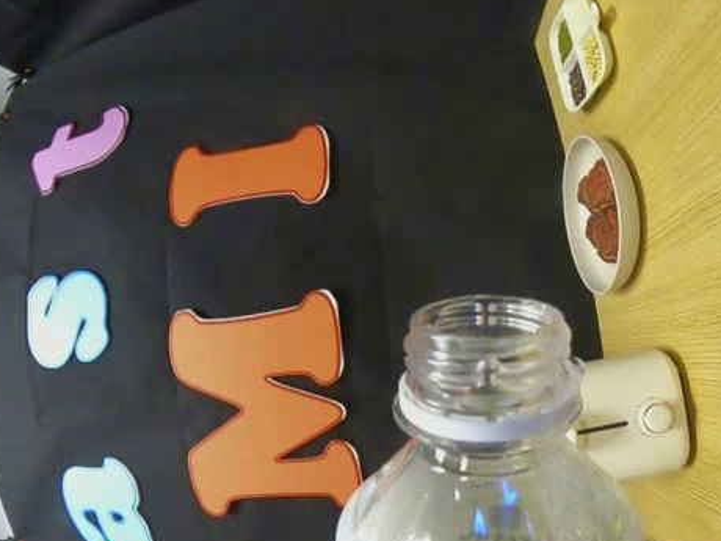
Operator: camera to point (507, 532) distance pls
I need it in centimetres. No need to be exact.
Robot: 7 cm.
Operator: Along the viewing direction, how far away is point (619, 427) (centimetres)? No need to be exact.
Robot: The camera is 34 cm from point (619, 427).
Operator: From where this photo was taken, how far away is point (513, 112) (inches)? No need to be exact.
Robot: Estimated at 30 in.
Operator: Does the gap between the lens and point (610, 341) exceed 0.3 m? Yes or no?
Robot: Yes
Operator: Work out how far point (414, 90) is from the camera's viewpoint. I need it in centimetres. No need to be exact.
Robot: The depth is 80 cm.
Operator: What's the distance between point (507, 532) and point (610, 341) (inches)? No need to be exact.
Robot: Roughly 22 in.
